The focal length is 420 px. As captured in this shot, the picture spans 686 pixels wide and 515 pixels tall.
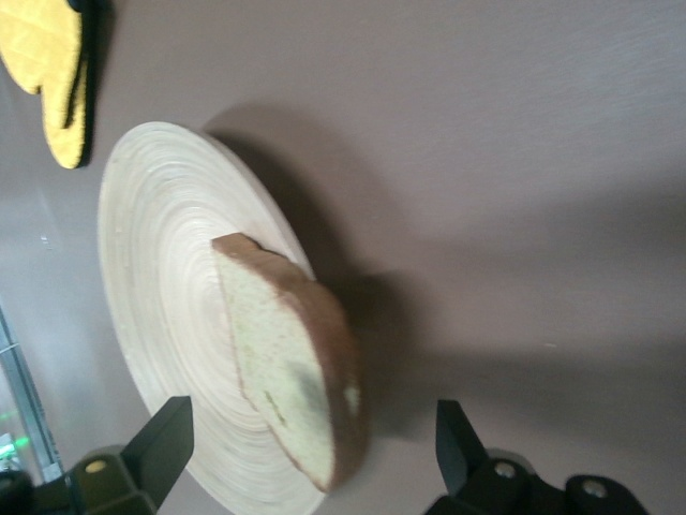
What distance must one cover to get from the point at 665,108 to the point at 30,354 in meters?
1.366

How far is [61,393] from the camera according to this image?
3.017ft

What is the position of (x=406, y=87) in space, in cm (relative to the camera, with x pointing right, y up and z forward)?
(2.8, 7.9, 19.0)

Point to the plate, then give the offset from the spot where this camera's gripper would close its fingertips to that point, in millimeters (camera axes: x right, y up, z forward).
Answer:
(160, 279), offset (-157, 41, 210)

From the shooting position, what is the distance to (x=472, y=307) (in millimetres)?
193

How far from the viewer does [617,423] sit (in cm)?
16.2

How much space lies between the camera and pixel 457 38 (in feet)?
0.558

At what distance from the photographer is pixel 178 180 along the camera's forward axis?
29.8 cm

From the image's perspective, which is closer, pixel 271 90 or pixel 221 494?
pixel 271 90

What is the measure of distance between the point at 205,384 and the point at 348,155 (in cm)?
25.2

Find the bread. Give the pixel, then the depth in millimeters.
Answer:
[291,357], 187 millimeters

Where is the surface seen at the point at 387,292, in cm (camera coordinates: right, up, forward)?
(2.3, -1.8, 22.5)

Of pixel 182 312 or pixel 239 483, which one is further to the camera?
pixel 182 312

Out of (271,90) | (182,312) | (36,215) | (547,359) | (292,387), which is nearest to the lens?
(547,359)

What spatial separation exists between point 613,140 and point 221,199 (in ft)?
0.711

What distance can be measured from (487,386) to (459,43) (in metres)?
0.154

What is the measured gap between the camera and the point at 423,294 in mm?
210

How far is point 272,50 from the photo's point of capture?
9.53 inches

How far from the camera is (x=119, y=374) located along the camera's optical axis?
591mm
